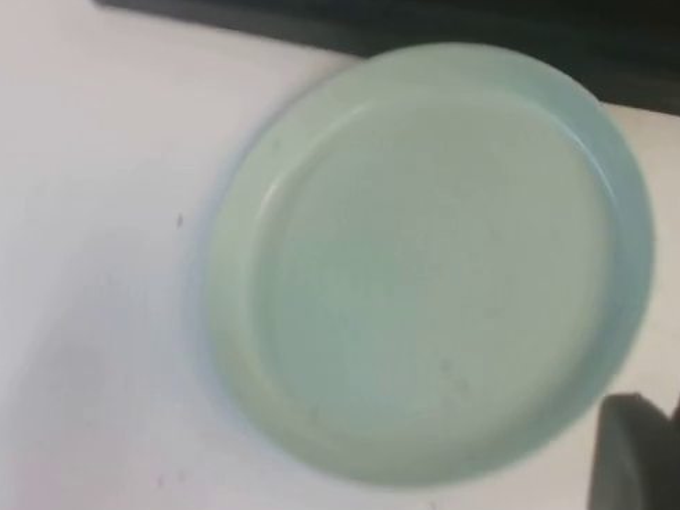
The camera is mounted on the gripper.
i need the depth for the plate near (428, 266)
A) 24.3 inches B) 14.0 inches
B
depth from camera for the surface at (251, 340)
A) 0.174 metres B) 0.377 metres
B
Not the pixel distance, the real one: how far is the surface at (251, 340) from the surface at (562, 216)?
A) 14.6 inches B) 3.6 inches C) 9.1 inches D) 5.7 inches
D
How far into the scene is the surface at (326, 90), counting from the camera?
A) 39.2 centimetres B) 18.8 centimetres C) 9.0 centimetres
A
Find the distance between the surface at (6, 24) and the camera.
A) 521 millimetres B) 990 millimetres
A
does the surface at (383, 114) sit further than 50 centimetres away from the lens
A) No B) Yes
A
